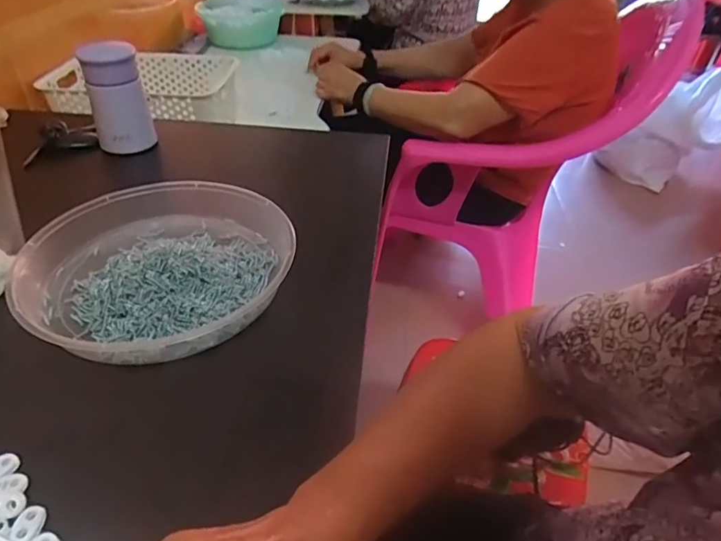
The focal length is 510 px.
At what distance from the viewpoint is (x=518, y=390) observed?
326 millimetres

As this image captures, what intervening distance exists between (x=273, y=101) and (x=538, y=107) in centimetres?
53.6

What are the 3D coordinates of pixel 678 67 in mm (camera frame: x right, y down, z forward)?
(556, -356, 910)

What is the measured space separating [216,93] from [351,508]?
0.778 metres

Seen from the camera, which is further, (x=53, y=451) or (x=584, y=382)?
(x=53, y=451)

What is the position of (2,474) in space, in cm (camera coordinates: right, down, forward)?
(-22.2, 12.6, 30.7)

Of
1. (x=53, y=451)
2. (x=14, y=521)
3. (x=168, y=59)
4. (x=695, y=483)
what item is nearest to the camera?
(x=695, y=483)

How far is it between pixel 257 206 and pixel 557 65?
686mm

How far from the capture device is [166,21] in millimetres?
1467

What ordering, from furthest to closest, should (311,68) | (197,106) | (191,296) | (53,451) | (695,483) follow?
(311,68), (197,106), (191,296), (53,451), (695,483)

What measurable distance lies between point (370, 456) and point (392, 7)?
5.870 ft

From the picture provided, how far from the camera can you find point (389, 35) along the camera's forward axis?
81.51 inches

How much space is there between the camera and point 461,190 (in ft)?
3.536

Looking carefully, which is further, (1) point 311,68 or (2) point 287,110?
(1) point 311,68

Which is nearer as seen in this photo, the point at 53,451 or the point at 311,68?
the point at 53,451

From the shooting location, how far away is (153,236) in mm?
521

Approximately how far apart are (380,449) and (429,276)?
4.866 feet

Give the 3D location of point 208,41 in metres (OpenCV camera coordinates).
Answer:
(-0.456, -0.687, 1.502)

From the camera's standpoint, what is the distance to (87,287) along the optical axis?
450 mm

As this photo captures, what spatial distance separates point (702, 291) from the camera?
0.244 metres

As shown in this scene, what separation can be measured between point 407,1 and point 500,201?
36.27 inches

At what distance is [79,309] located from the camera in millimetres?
425

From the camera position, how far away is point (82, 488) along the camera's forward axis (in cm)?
37.4
